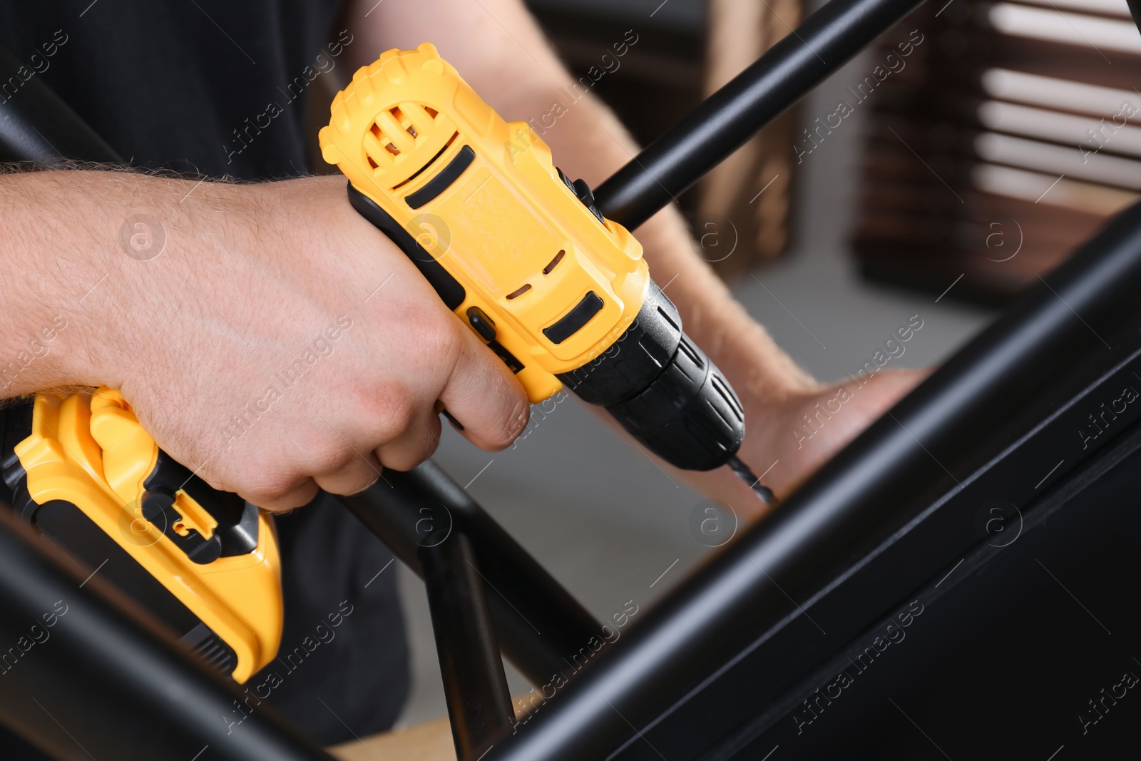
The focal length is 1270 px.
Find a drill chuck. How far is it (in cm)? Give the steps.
Position in the image: (665, 389)
Endpoints: (617, 339), (729, 458)
Size in pixels = √((729 − 617)² + (458 − 339)²) = 163 px
Real size ≈ 6.3 cm
Distance from the camera = focal length × real size ÷ size in pixels = 1270 × 6.3 ÷ 163 = 49.1 cm
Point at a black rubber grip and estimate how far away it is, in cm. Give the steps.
Position in the image: (410, 249)
Endpoints: (348, 184), (462, 302)
Size in pixels = √((462 − 348)² + (302 − 184)²) = 164 px
Real size ≈ 6.0 cm
Distance from the camera = focal length × real size ÷ size in pixels = 1270 × 6.0 ÷ 164 = 46.5 cm
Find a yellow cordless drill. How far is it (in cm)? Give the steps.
Position in the image: (526, 258)
Endpoints: (351, 83), (769, 498)
Size in pixels = √((769 − 351)² + (498 − 83)²) = 589 px
Real size ≈ 21.1 cm
Distance from the camera = focal length × real size ÷ size in pixels = 1270 × 21.1 ÷ 589 = 45.5 cm
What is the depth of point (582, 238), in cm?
45.6
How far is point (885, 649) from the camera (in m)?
0.350
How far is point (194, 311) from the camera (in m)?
0.456
